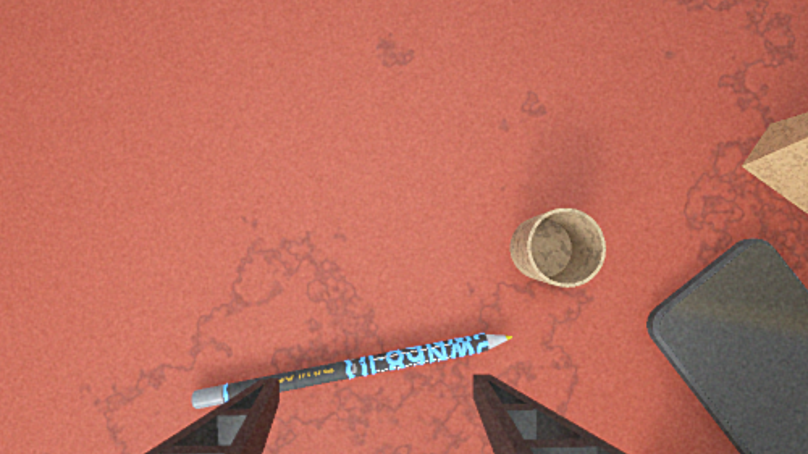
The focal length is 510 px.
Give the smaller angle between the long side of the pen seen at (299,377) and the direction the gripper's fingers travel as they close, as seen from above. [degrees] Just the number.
10
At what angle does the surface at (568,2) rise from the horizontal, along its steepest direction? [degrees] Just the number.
0
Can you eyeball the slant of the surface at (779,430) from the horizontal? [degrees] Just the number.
0
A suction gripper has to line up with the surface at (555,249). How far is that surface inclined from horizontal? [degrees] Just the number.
0
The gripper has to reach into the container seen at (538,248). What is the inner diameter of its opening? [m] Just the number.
0.030
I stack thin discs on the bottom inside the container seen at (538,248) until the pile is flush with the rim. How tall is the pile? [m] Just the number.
0.027
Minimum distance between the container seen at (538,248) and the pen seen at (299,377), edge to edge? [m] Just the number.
0.028
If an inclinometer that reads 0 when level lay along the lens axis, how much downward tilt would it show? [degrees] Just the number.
84
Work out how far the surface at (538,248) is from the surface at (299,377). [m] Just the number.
0.123
